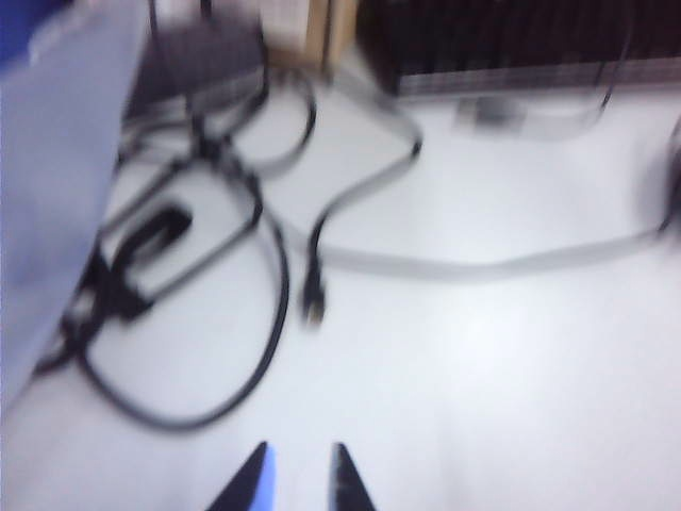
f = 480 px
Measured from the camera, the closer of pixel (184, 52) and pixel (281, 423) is pixel (281, 423).
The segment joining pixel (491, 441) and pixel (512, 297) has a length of 7 cm.
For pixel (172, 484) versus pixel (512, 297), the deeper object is pixel (512, 297).
